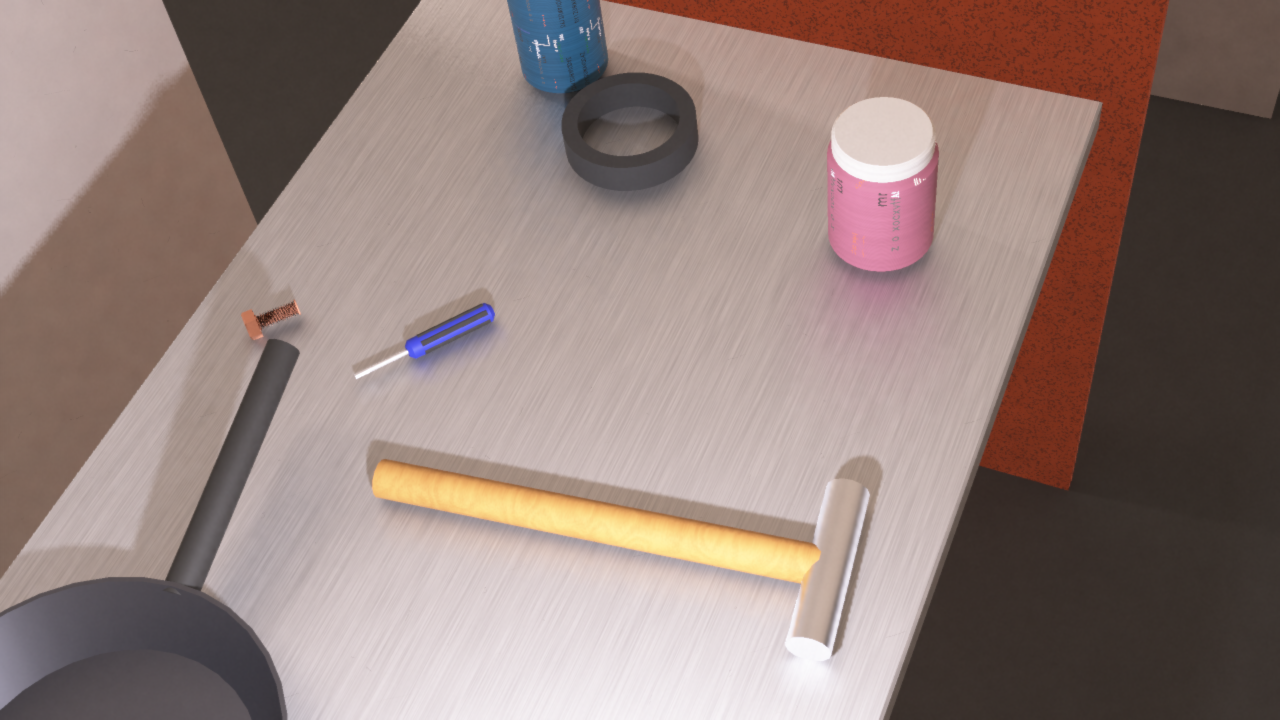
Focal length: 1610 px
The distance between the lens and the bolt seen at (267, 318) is 44.1 inches.
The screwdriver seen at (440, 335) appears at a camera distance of 43.0 inches.
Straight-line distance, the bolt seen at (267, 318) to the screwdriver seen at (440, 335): 5.0 inches.
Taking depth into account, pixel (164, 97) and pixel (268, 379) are 27.6 inches apart.
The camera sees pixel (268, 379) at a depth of 39.8 inches.
